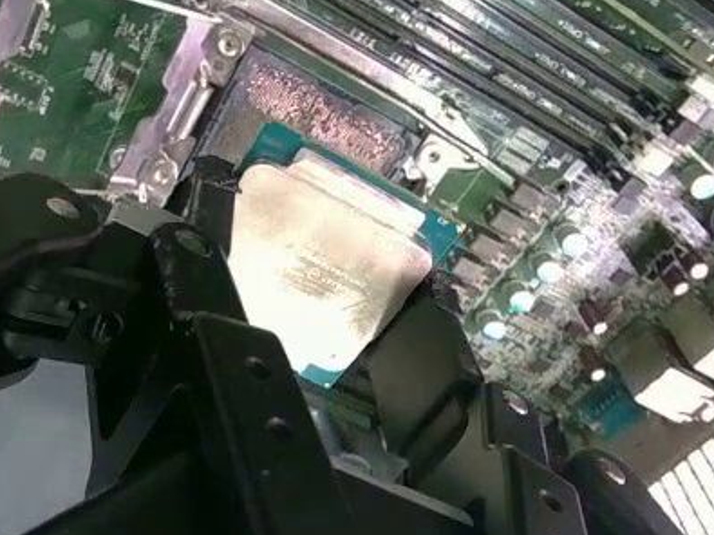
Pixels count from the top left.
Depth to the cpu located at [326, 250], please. roughly 14 cm
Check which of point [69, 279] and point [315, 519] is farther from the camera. point [69, 279]
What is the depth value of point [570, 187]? roughly 24 cm
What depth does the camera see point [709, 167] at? roughly 23 cm
